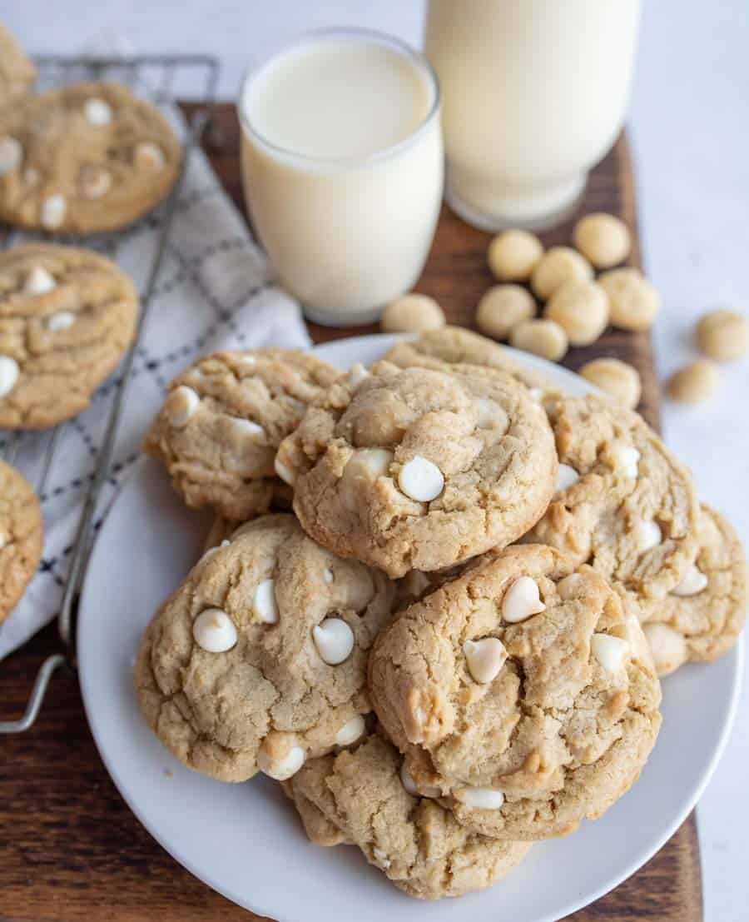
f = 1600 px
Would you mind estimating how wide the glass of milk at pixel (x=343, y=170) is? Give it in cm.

About 6.9cm, judging by the image.

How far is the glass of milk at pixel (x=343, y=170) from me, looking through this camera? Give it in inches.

Somewhere near 20.9in.

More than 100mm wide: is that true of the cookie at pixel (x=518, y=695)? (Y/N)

N

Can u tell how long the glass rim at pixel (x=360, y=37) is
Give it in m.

Best guess, 0.070m.

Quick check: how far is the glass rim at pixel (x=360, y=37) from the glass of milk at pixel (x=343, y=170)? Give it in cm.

Roughly 6.1cm in a straight line.

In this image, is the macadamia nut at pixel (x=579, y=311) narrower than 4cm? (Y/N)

Y

